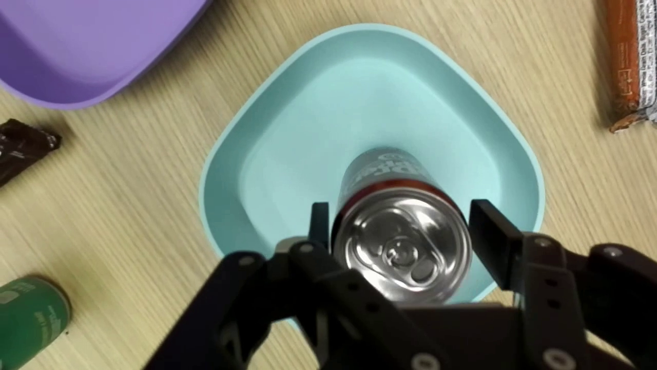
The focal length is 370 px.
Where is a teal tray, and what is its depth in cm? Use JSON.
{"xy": [368, 90], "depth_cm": 23.6}
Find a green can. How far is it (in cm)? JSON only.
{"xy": [35, 307], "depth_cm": 26.8}
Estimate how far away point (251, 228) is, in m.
0.263
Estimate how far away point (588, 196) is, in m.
0.244
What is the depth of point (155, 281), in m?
0.286
